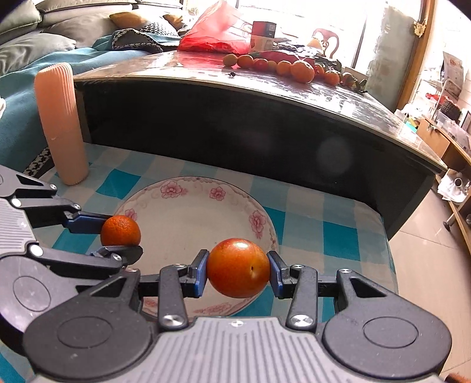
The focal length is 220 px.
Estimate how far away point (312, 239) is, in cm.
27.6
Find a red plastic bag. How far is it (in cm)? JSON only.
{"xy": [220, 29], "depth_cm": 52.4}
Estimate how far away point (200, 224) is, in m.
0.264
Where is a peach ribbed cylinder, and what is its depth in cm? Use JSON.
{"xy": [66, 135], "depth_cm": 22.6}
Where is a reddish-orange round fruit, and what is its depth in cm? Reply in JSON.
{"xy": [238, 266], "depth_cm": 11.7}
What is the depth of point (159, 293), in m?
0.072
